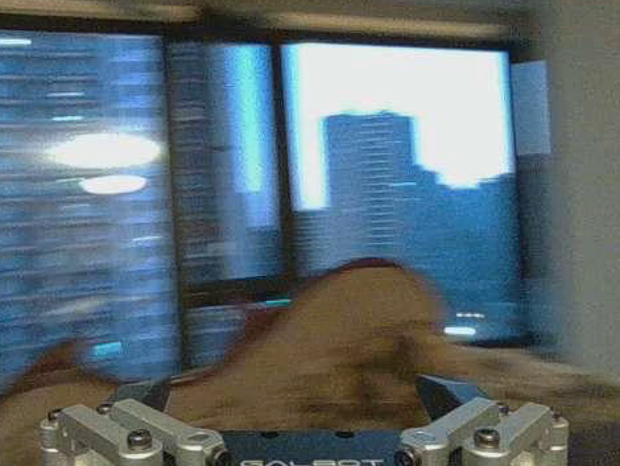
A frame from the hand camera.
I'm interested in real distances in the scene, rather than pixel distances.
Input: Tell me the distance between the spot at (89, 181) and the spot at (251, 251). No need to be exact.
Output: approx. 0.7 m
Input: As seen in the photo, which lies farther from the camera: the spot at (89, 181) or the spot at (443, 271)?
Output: the spot at (443, 271)
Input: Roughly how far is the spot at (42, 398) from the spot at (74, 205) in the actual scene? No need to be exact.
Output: approx. 0.9 m
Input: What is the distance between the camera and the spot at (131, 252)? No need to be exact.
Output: approx. 2.2 m
